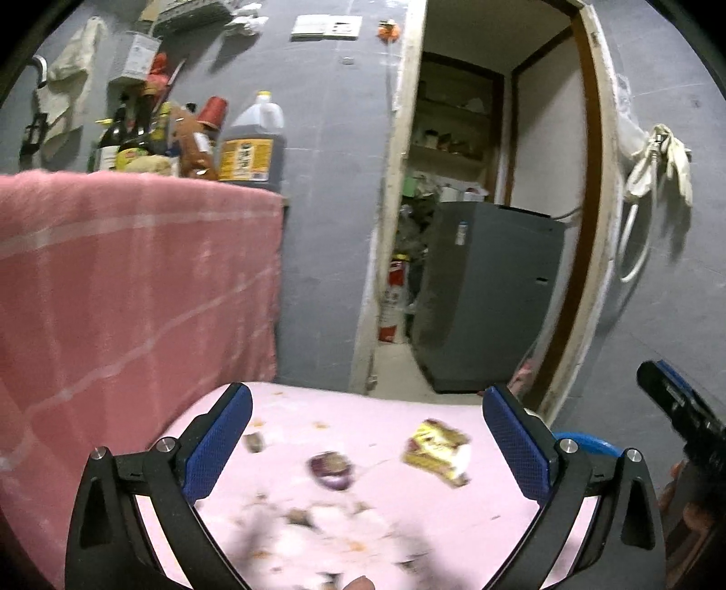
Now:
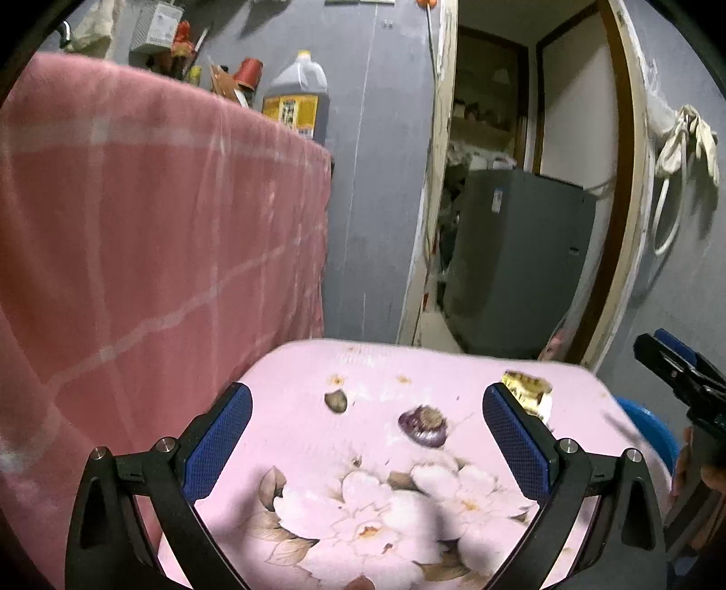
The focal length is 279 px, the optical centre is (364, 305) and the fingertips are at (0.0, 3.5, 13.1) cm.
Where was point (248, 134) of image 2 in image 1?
[176, 204]
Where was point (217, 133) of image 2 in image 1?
[141, 212]
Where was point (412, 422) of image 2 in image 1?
[317, 466]
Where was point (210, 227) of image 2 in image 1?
[142, 291]
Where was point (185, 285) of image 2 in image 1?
[123, 341]
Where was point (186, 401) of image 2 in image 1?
[130, 434]
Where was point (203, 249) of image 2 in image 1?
[137, 311]
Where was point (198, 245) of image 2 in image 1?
[132, 308]
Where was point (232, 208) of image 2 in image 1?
[163, 271]
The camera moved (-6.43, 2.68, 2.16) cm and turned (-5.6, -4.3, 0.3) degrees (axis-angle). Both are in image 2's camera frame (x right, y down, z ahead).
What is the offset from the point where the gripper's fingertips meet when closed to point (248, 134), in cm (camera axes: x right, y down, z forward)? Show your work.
Match in image 1: (176, 204)
Lens distortion: too large to triangulate
Estimated depth ≈ 18.0 cm
Right of the camera ≈ -9.3 cm
Down from the camera ≈ -13.8 cm
Offset = (right, down, depth) − fingertips = (-9.3, -13.8, 18.0) − (0.0, 3.5, 13.1) = (-9.3, -17.3, 4.9) cm
Would the fingertips close on that exact spot? no
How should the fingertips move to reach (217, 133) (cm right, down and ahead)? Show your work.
Match in image 1: (141, 212)
Lens distortion: too large to triangulate
Estimated depth ≈ 14.0 cm
Right of the camera ≈ -9.8 cm
Down from the camera ≈ -11.5 cm
Offset = (right, down, depth) − fingertips = (-9.8, -11.5, 14.0) − (0.0, 3.5, 13.1) = (-9.8, -15.0, 0.9) cm
Would the fingertips close on that exact spot? no
